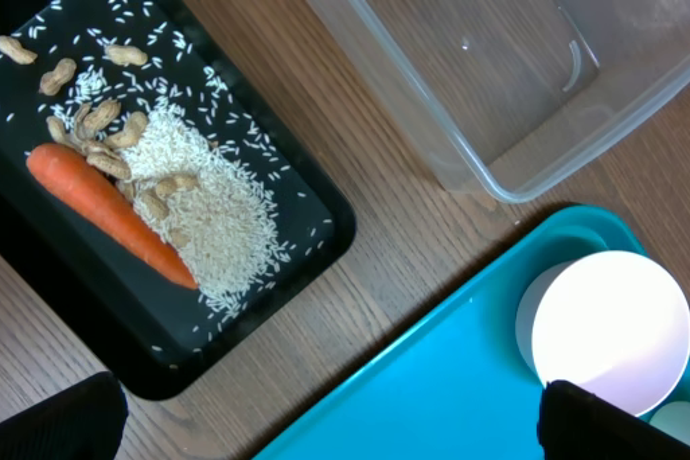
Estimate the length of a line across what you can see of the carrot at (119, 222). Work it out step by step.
Physical size ~ 13.3 cm
Edge pixels: (36, 148), (192, 288)
Apparent size = sqrt((192 - 36)**2 + (288 - 148)**2) = 210 px
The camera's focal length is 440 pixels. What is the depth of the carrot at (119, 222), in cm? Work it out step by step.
Distance from the camera = focal length * physical size / apparent size = 440 * 13.3 / 210 = 27.9 cm
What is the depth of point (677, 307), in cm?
30.4
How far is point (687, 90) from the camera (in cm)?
34.9
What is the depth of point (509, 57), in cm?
33.2
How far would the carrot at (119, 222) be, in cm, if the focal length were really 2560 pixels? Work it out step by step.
Distance from the camera = focal length * physical size / apparent size = 2560 * 13.3 / 210 = 162.1 cm
